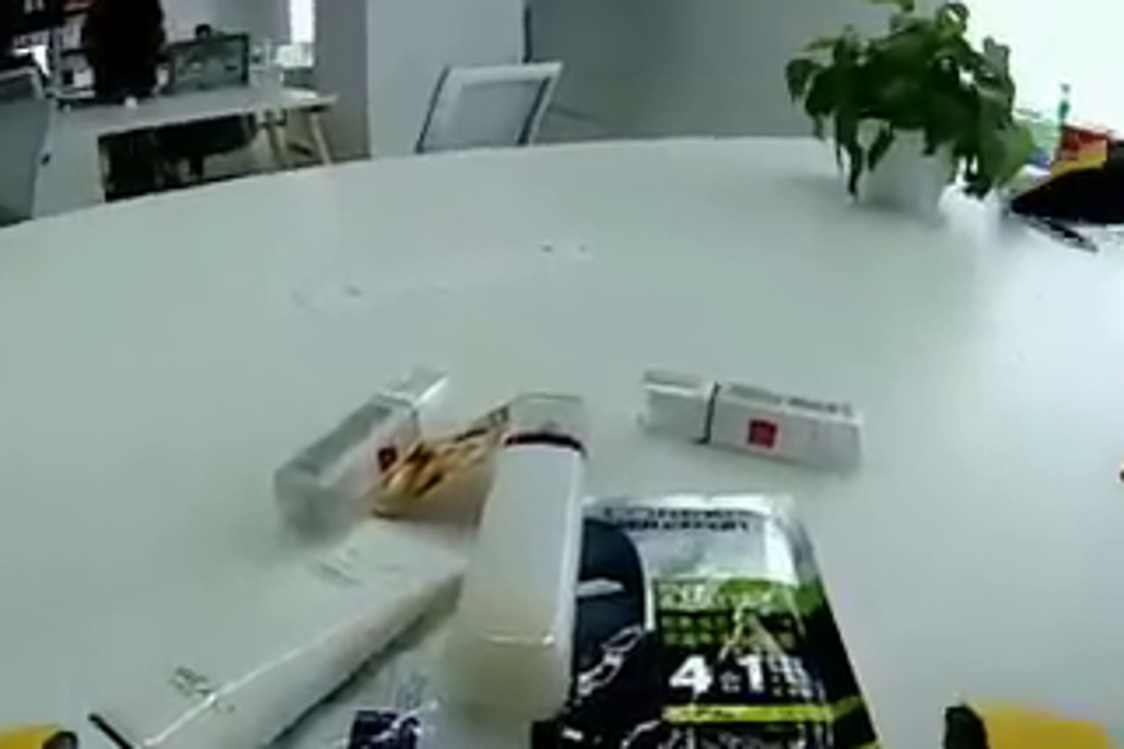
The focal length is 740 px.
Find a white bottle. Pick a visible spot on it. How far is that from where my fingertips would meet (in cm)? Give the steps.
Where the fingertips would meet: pixel (492, 668), depth ≈ 12.4 cm
White bottle: pixel (516, 596), depth ≈ 23.0 cm
Forward = object depth − fingertip depth = 23.0 − 12.4 = 10.6 cm
Right of the fingertips ≈ 0.6 cm
Down from the fingertips ≈ 1.8 cm
Distance = √(forward² + right² + down²) = √(10.6² + 0.6² + 1.8²) = 10.8 cm
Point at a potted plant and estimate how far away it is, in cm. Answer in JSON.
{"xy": [915, 103], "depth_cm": 84.4}
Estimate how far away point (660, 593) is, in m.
0.280
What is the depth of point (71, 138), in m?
1.880
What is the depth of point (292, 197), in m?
0.916
